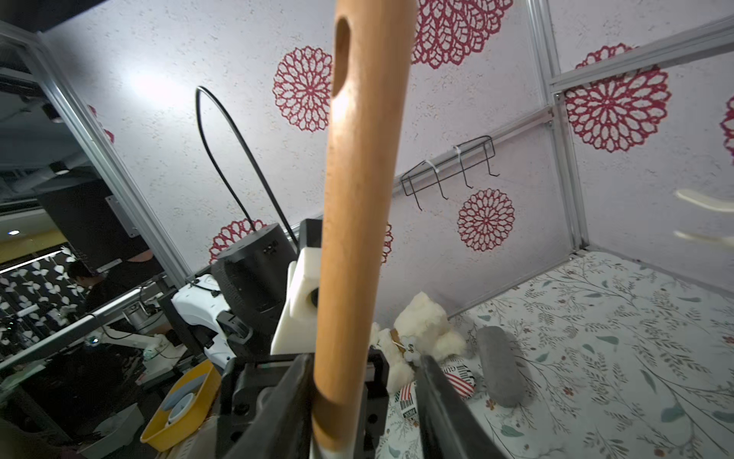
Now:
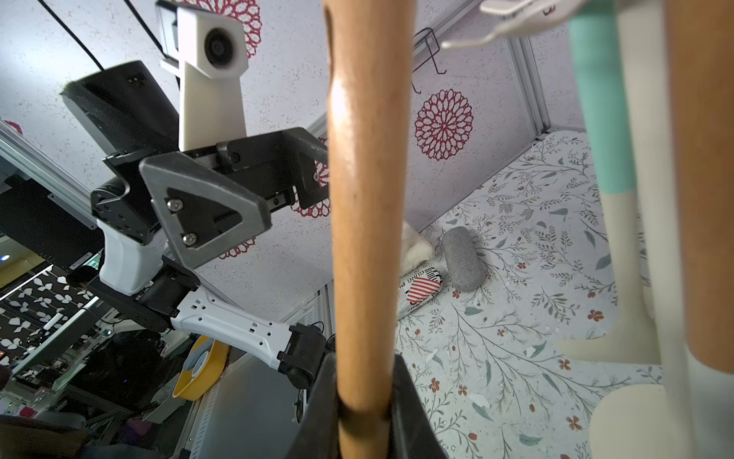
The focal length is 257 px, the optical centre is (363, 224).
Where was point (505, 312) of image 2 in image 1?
[552, 445]
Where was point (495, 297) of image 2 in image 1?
[537, 421]
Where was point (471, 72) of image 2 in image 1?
[519, 180]
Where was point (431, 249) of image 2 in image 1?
[464, 344]
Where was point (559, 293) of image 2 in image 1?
[618, 440]
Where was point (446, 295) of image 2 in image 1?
[478, 402]
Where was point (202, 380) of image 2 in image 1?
[178, 428]
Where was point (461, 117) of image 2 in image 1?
[504, 216]
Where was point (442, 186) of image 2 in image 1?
[474, 276]
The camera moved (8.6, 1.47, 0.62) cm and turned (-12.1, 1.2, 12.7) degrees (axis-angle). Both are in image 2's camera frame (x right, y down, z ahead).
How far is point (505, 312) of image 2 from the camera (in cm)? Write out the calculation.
In image 1: (552, 445)
Lens distortion: small, but non-square pixels can throw off triangulation
Depth ≈ 43.3 cm
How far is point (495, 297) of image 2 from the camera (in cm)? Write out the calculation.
In image 1: (537, 421)
Lens distortion: small, but non-square pixels can throw off triangulation
Depth ≈ 46.4 cm
